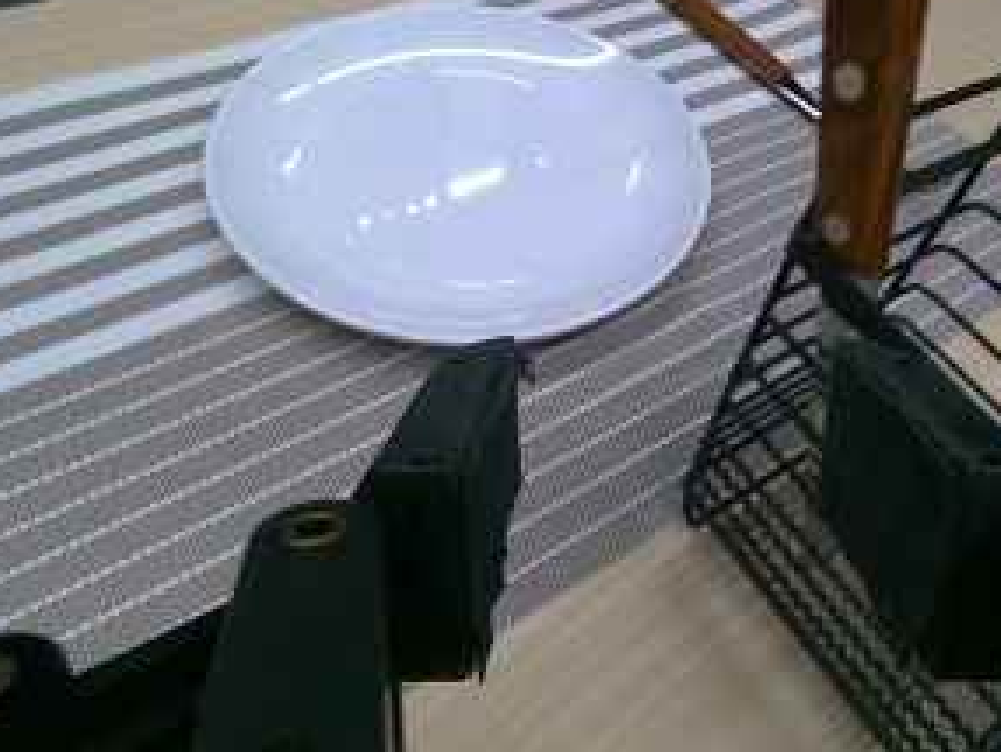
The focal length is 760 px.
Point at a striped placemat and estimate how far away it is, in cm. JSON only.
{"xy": [50, 295], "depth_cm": 26.6}
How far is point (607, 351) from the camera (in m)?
0.285
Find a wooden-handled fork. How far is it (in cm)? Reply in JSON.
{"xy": [736, 36], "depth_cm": 39.9}
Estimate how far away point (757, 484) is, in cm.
24.1
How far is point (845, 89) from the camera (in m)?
0.121
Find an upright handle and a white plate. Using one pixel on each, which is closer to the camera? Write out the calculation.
Upright handle: pixel (876, 103), depth: about 11.9 cm
White plate: pixel (453, 162), depth: about 32.3 cm
Depths: 11.9 < 32.3
Answer: upright handle
